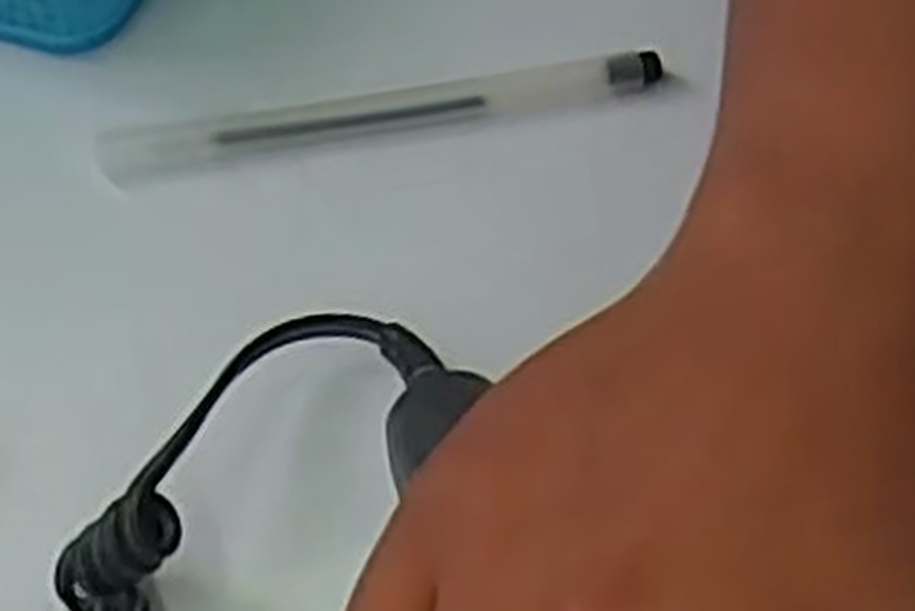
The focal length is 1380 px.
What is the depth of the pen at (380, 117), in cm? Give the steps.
Edges: (98, 160), (666, 74)
Real size across the view ≈ 14.4 cm
Size in the image = √((666 − 98)² + (160 − 74)²) = 574 px
Distance from the camera = focal length × real size ÷ size in the image = 1380 × 14.4 ÷ 574 = 34.6 cm
